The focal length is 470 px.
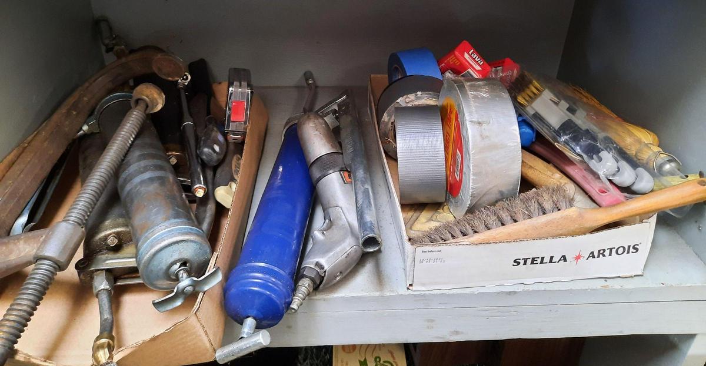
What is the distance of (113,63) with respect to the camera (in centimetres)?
71

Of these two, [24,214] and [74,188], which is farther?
[74,188]

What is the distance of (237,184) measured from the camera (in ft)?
1.76

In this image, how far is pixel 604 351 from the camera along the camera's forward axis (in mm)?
739

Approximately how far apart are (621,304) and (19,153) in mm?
713

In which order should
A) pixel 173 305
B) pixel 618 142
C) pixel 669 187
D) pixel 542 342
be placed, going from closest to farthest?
pixel 173 305 < pixel 669 187 < pixel 618 142 < pixel 542 342

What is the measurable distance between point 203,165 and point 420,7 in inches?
19.0

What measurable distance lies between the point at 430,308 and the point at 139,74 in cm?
55

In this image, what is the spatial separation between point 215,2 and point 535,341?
0.80 metres

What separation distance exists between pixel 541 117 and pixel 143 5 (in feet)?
2.23

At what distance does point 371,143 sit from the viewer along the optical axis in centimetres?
72

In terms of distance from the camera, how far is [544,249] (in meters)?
0.46

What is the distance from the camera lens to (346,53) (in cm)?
88

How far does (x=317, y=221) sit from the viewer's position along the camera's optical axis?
58 cm

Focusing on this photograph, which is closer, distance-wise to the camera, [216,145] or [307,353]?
[216,145]

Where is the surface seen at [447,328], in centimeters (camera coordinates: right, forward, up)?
(10, 50, -16)

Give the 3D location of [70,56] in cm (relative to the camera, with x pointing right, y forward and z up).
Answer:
(-44, 73, 20)

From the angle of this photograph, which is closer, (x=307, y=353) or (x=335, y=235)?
(x=335, y=235)

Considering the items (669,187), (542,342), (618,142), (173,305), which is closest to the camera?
(173,305)

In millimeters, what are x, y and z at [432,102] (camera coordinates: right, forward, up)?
(105, 621, 107)

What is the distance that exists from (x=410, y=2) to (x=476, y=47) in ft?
0.52

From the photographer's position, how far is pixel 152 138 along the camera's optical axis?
1.89 feet

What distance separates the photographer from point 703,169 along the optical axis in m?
0.52
